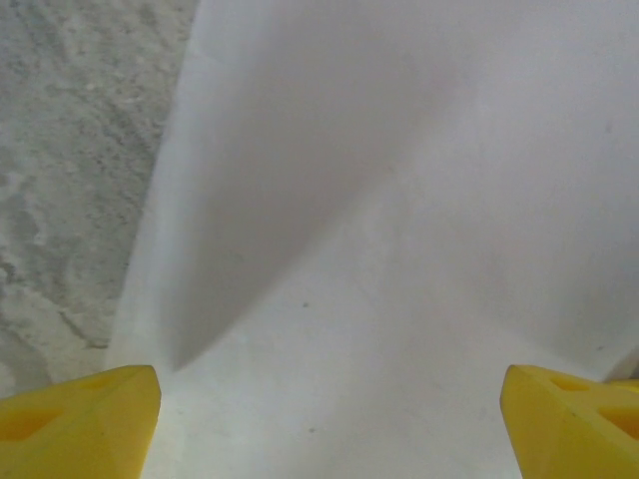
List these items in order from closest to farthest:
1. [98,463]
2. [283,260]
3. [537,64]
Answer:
[98,463] < [283,260] < [537,64]

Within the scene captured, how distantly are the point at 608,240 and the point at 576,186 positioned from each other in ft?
0.103

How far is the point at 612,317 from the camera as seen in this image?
164 millimetres

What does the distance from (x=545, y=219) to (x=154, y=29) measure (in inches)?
5.24

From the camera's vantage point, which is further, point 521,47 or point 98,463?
point 521,47

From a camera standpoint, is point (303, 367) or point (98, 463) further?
point (303, 367)

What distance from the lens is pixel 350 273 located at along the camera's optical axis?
0.369 ft

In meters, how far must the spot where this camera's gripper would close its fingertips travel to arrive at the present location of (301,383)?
0.023

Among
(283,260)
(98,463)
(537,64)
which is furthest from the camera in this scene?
(537,64)

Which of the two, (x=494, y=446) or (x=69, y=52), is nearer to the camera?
(x=69, y=52)

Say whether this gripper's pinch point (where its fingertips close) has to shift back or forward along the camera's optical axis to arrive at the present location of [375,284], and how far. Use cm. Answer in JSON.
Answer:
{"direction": "forward", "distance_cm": 2.4}

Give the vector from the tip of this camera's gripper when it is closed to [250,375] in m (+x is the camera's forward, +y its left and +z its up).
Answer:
(0.014, 0.022, -0.002)

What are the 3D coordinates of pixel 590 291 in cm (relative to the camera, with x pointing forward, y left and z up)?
(15.5, -10.7, -2.1)

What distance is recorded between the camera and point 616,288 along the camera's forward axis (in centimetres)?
16.1

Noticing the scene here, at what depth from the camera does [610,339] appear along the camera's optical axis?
0.545ft

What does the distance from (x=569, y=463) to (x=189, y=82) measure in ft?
0.350

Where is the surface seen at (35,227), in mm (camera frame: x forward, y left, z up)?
(82, 61, 3)

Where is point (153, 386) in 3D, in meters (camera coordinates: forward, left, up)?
(0.091, 0.040, -0.034)

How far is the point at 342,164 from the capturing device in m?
0.105

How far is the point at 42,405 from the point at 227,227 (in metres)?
0.051

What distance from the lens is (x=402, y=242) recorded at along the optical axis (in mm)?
117

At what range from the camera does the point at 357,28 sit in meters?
0.100

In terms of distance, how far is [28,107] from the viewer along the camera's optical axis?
0.077 m

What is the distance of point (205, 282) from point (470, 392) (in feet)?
0.338

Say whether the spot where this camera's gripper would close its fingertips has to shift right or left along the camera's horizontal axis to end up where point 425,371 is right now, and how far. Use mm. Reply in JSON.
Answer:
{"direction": "right", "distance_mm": 33}

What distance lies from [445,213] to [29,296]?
11.0cm

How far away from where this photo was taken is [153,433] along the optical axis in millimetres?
92
